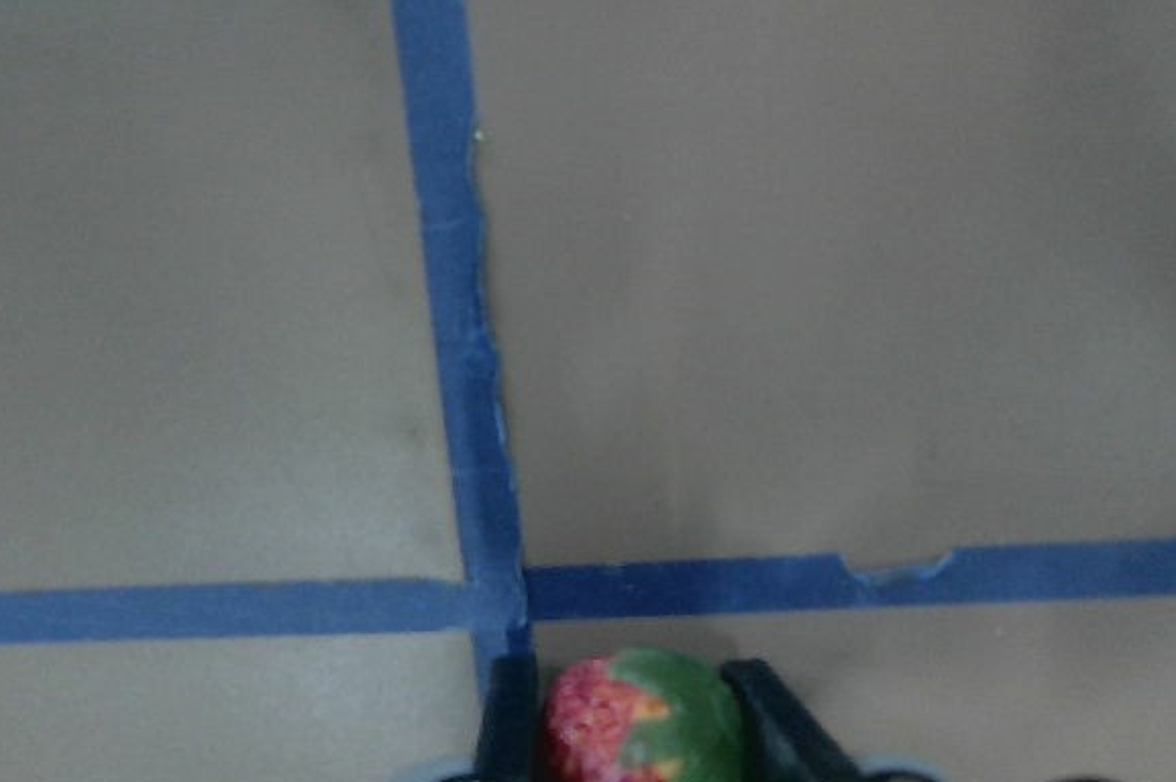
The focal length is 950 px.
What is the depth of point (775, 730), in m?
0.130
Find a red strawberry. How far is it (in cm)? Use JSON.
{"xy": [638, 746], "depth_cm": 12.4}
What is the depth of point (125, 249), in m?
0.140
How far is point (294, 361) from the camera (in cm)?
14.3
